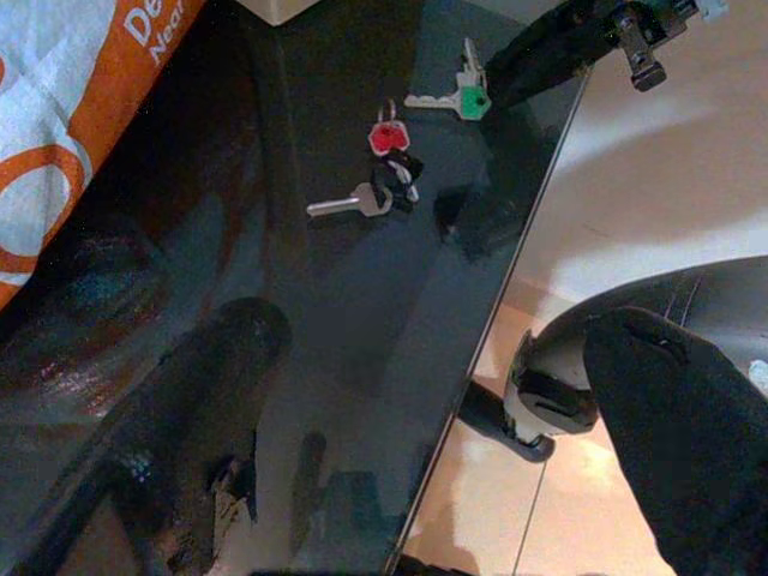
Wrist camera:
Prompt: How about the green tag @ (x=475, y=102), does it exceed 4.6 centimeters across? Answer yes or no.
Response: no

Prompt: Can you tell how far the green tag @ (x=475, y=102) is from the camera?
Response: 295 millimeters

